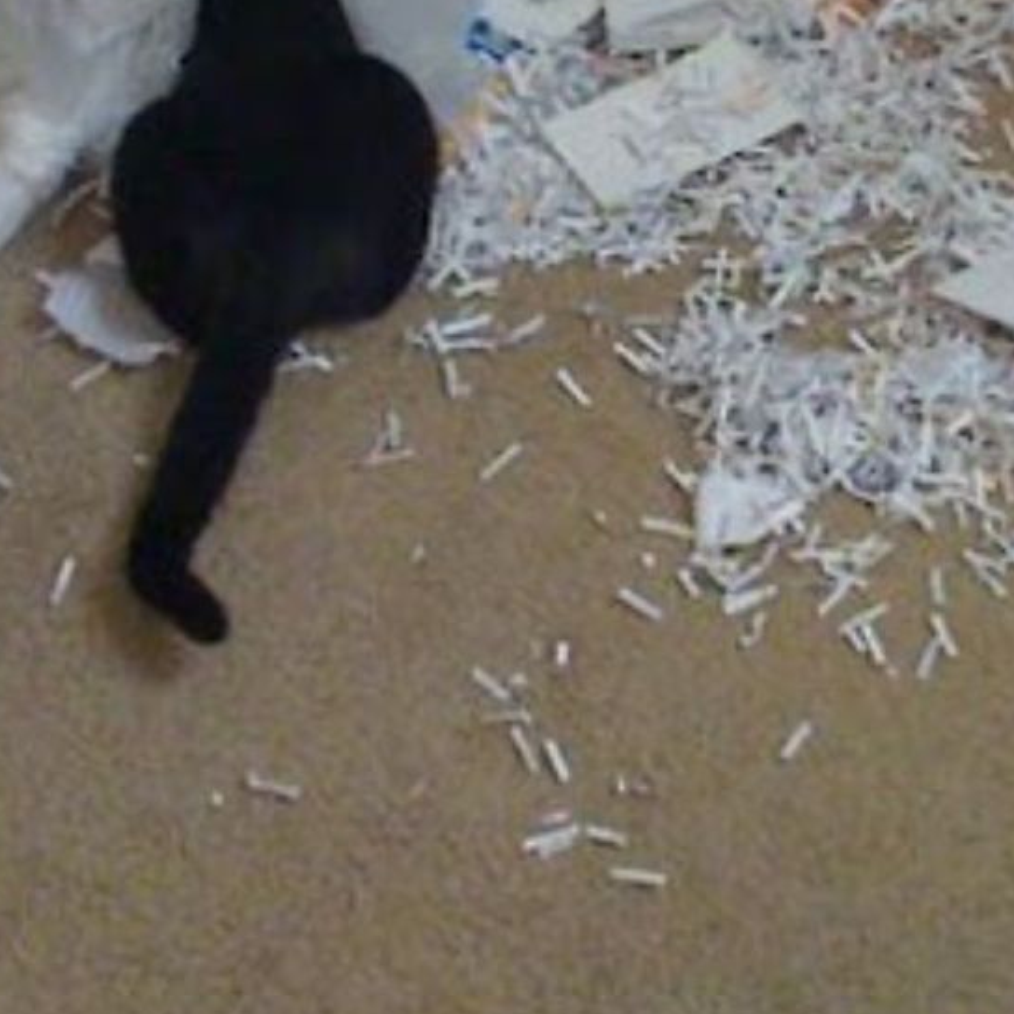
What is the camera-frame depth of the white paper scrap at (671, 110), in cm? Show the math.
Edges: (570, 175), (778, 74)
True size across the view ≈ 13.8 cm
Size in pixels = √((778 - 570)² + (175 - 74)²) = 231 px
Focal length ≈ 2960 px
Depth = focal length · true size / size in pixels = 2960 · 13.8 / 231 = 176.8 cm
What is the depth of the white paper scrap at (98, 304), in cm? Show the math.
Edges: (85, 251), (153, 364)
True size across the view ≈ 7.5 cm
Size in pixels = √((153 - 85)² + (364 - 251)²) = 132 px
Depth = focal length · true size / size in pixels = 2960 · 7.5 / 132 = 168.2 cm
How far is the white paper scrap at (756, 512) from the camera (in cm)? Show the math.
Edges: (693, 510), (804, 510)
True size across the view ≈ 5.8 cm
Size in pixels = 804 - 693 = 111 px
Depth = focal length · true size / size in pixels = 2960 · 5.8 / 111 = 154.7 cm
